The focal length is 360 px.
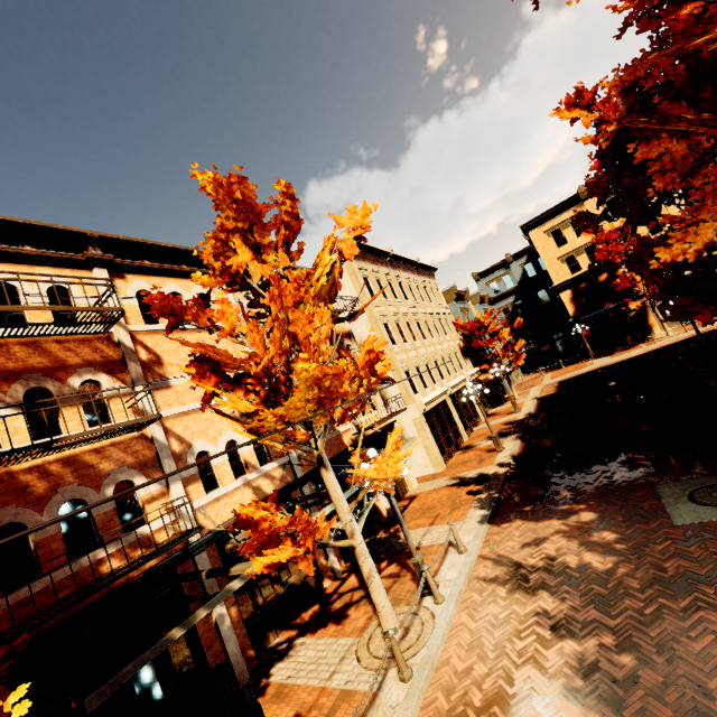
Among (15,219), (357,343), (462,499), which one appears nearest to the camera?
(15,219)

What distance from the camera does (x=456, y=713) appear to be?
18.4ft

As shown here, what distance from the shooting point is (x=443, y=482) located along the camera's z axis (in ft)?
54.8

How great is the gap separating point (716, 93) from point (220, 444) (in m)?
15.5

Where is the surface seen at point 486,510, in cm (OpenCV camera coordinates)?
(424, 501, 1184)

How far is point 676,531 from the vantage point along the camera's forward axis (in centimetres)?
747

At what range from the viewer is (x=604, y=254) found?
96.3 feet

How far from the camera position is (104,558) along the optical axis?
7387mm

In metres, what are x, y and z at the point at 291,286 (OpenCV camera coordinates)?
(-1.18, -1.27, 6.32)

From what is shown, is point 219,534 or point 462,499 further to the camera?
point 462,499

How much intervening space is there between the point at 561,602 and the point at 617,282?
31.0 m

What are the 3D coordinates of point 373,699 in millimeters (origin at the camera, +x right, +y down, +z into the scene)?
(268, 6040, 6348)

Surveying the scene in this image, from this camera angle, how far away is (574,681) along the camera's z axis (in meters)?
5.33

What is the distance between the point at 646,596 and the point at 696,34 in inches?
342

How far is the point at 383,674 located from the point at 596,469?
9.11 m

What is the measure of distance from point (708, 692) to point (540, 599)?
9.44 ft

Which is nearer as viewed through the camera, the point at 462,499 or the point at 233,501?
the point at 233,501

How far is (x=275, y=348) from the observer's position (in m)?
6.68

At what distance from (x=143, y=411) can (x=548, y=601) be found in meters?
9.96

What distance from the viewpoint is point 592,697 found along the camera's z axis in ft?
16.5

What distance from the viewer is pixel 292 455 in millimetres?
12250

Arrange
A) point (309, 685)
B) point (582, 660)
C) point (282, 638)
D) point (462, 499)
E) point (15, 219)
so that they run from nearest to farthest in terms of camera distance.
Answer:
point (582, 660) → point (309, 685) → point (15, 219) → point (282, 638) → point (462, 499)

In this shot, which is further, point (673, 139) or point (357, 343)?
point (357, 343)
